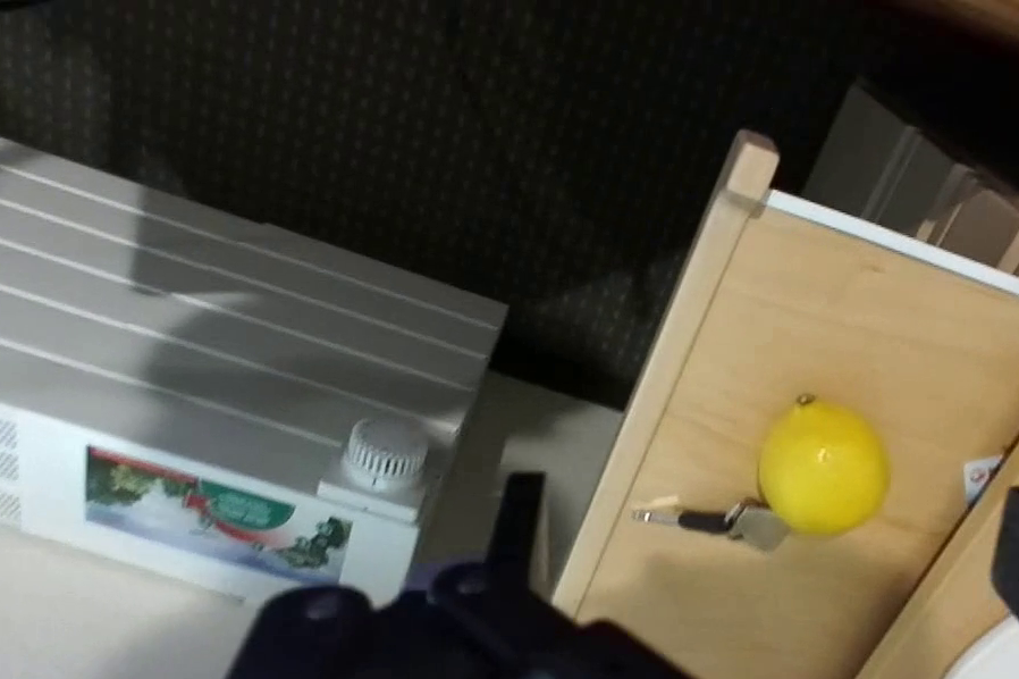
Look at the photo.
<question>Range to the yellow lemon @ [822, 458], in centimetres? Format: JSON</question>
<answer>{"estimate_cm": 44.3}</answer>
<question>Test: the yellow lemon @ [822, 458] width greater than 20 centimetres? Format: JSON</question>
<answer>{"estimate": false}</answer>
